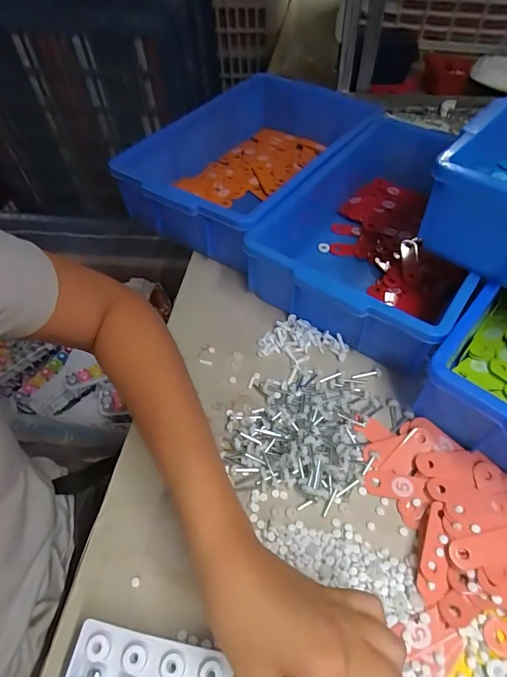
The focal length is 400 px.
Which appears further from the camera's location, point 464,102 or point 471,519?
point 464,102

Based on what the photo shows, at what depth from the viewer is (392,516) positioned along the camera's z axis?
0.360 meters

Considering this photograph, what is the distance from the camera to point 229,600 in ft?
0.770

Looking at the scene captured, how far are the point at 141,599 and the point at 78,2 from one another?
127.4cm

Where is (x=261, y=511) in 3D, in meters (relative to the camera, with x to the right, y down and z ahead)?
(0.008, 0.162, 0.365)

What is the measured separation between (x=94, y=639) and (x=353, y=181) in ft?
2.056

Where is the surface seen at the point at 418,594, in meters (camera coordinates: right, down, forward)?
(0.135, 0.210, 0.315)

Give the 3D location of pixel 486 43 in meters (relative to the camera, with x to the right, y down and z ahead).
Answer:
(0.536, -0.672, 0.946)

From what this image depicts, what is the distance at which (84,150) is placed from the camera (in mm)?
1067

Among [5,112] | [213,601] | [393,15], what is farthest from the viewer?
[5,112]

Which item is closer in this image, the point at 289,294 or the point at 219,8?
the point at 289,294

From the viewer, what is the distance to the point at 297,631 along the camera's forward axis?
225 mm

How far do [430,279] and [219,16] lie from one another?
1106 mm

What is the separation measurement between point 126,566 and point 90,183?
1.063 m

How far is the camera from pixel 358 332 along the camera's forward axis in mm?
451

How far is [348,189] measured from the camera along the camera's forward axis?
61.7 centimetres

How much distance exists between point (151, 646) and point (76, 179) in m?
1.155

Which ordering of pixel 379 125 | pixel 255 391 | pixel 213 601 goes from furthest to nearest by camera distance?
pixel 379 125 → pixel 255 391 → pixel 213 601

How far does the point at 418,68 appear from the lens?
0.907 m

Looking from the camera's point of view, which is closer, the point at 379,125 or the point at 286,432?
the point at 286,432

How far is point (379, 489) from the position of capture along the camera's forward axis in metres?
0.374

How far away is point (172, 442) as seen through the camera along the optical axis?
31.7cm

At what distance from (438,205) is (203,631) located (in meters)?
0.429
